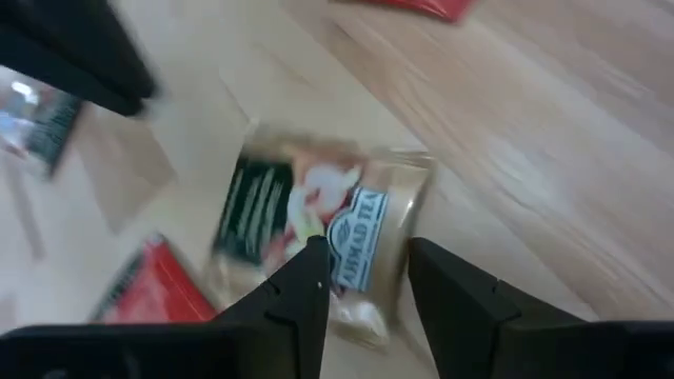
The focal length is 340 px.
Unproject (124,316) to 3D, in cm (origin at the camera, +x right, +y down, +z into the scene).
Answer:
(-8.3, 4.9, 13.2)

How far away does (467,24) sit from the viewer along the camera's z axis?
11.1 centimetres

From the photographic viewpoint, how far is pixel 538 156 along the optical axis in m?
0.10

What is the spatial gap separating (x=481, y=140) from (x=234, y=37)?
0.362 feet

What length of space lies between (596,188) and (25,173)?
251mm

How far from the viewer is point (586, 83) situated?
0.311 ft

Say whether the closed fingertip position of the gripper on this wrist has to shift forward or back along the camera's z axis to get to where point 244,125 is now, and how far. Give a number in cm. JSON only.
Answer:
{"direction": "forward", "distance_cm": 2.5}

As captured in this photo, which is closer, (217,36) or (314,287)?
(314,287)

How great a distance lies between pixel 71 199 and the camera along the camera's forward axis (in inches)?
6.39

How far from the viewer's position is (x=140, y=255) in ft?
0.44

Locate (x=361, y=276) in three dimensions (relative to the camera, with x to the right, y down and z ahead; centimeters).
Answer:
(0.7, 2.6, 10.6)

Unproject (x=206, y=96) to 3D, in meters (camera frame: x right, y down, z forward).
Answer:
(-0.056, -0.040, 0.145)

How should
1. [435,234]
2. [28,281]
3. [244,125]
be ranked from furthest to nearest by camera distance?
[28,281], [244,125], [435,234]

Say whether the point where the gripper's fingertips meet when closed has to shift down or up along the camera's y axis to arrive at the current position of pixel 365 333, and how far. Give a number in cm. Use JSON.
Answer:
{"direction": "down", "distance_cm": 2.4}

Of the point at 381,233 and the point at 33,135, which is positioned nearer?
the point at 381,233

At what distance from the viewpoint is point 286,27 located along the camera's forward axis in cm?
13.7

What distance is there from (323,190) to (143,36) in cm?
13.0

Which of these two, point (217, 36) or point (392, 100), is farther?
point (217, 36)

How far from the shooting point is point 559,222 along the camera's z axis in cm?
9.0

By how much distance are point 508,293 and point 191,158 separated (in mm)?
124

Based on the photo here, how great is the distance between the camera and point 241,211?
0.13 metres

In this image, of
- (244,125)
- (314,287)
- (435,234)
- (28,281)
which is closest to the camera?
(314,287)

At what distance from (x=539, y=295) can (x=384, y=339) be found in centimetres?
4.4

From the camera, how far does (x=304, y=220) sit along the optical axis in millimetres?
117

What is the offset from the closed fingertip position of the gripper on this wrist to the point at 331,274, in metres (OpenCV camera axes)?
(-0.013, 0.008, 0.001)

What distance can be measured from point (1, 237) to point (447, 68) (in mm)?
228

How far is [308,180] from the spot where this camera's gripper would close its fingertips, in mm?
32
